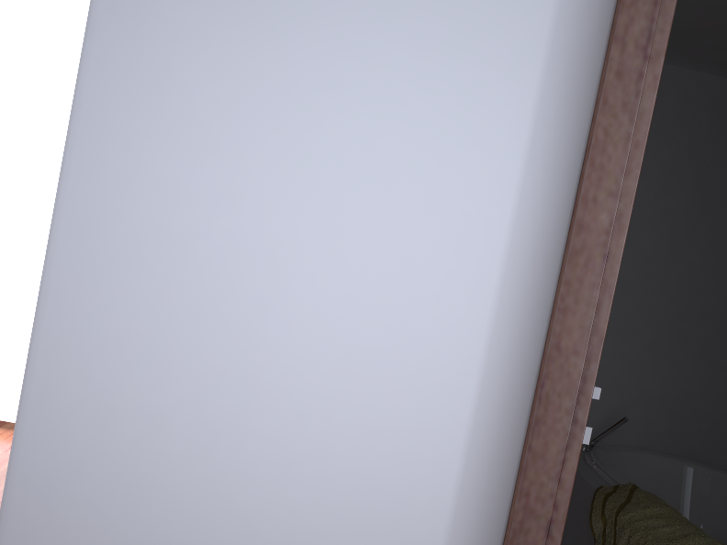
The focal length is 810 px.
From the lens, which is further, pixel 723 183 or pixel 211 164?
pixel 723 183

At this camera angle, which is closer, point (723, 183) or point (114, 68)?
point (114, 68)

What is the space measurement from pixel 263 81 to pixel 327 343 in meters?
0.39

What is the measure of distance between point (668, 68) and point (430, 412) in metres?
3.19

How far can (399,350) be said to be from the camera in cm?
121

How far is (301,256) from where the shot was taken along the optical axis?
1.20 metres

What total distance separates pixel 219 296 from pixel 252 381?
133 millimetres

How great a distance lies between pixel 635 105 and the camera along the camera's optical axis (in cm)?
115

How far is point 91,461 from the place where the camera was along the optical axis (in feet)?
3.95

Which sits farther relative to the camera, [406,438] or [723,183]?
[723,183]

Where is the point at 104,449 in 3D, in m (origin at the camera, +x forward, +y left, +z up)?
(1.20, 0.38, -0.26)

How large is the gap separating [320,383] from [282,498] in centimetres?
18

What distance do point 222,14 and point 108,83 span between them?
189 millimetres

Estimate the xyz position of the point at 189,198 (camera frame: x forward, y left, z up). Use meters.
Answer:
(1.19, 0.25, 0.11)

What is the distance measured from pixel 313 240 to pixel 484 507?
0.48 meters

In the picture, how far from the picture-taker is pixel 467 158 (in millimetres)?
1197

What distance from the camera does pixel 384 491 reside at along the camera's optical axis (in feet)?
4.01

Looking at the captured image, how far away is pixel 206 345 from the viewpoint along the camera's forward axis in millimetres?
1201

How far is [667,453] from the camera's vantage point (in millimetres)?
3954

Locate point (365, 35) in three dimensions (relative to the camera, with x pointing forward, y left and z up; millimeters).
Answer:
(1181, -4, 343)

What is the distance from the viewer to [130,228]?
3.90ft
